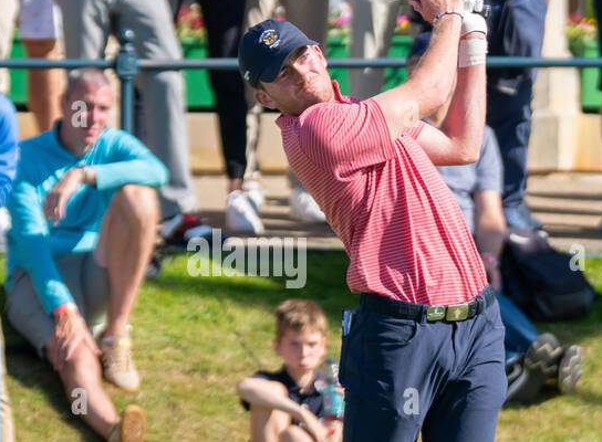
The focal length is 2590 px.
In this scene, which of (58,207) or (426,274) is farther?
(58,207)

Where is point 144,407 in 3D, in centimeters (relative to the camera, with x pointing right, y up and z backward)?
(-80, -95, -1320)

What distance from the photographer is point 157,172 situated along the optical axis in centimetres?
1292

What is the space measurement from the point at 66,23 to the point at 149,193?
1801 millimetres

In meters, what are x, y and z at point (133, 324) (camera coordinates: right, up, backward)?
(-0.90, -0.55, -13.80)

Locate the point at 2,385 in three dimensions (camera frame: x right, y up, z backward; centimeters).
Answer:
(-136, -75, -1175)

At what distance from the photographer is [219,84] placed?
569 inches

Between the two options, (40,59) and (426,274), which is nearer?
(426,274)

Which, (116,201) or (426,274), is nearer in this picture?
(426,274)

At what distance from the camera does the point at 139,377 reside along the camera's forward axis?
13372mm

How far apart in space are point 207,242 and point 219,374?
3.31ft

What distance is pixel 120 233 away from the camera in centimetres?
1288

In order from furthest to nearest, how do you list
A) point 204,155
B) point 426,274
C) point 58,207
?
point 204,155, point 58,207, point 426,274

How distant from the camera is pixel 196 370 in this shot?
13.5 meters

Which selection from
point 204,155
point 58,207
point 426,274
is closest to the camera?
point 426,274

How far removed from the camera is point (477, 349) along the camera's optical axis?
7.43 metres

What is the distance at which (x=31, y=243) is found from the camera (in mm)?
12830

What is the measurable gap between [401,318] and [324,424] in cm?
470

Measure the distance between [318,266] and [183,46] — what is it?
5387mm

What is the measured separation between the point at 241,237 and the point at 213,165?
13.5ft

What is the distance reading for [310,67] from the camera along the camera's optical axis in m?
7.58

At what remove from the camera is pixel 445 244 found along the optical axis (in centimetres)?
747

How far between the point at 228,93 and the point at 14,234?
2.04m
